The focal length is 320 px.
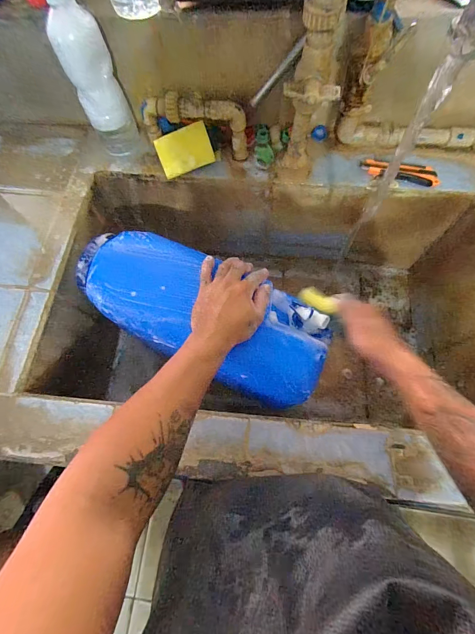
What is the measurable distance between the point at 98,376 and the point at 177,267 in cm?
36.6

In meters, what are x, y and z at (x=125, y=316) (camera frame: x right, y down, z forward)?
(-0.175, -0.002, 0.503)

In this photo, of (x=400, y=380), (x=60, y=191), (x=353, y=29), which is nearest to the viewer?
(x=400, y=380)

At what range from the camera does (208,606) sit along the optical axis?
0.637 ft

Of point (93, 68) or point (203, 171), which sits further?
point (203, 171)

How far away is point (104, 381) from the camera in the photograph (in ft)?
2.449

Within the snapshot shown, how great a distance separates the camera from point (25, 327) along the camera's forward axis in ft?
1.735

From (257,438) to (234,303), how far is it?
0.640 feet

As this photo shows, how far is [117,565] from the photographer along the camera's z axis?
244 millimetres

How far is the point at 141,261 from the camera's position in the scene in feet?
1.679

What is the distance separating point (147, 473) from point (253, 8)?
2.061ft

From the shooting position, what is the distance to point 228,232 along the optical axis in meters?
0.782

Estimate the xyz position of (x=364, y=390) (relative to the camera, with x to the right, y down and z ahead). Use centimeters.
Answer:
(29.5, 16.9, 75.7)

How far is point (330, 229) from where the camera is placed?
0.754 meters

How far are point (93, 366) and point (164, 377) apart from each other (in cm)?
40.2

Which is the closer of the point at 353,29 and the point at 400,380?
the point at 400,380

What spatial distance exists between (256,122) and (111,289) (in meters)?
0.433

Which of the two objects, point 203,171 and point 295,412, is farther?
point 295,412

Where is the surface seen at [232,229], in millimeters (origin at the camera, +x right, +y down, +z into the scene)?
(-12, -213, 775)

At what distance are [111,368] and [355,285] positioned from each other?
640 millimetres

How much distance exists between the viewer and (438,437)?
1.188ft

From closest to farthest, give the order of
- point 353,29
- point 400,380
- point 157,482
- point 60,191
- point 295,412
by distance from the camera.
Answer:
point 157,482 < point 400,380 < point 353,29 < point 60,191 < point 295,412

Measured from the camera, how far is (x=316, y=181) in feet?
2.007
